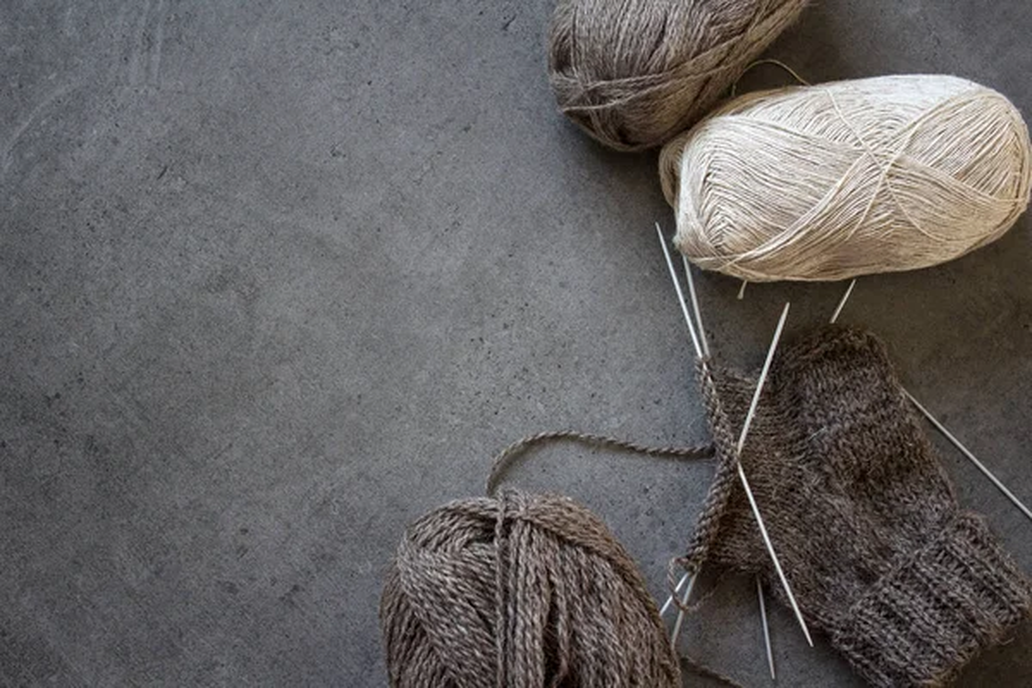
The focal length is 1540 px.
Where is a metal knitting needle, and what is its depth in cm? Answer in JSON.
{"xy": [745, 429], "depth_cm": 68.3}
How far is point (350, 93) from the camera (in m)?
0.711
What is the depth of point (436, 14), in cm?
71.1
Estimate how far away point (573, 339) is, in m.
0.707
